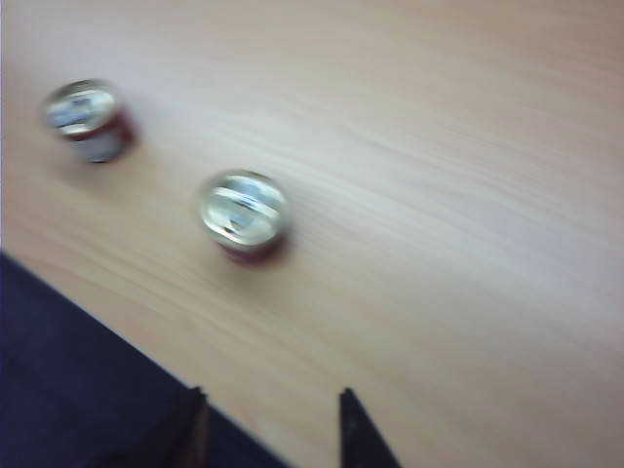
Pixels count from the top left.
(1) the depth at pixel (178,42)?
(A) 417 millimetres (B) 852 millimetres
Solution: A
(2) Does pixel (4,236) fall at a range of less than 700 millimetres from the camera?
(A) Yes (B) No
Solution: A
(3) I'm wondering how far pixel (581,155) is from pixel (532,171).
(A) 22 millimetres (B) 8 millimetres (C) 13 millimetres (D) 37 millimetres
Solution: D
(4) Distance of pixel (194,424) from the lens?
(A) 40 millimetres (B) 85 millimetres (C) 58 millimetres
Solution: B
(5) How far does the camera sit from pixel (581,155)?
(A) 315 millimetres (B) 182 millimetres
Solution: A
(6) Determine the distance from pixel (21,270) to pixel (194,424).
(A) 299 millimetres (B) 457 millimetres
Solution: A
